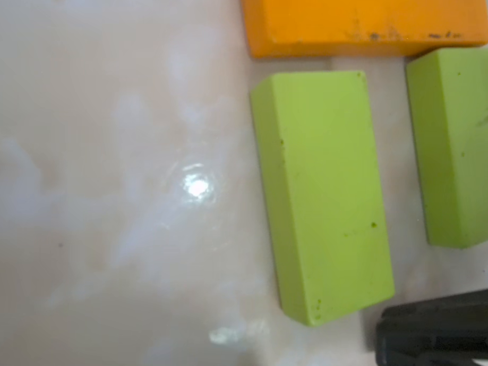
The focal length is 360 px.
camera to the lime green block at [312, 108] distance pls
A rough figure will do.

9 cm

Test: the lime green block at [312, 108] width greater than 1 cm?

yep

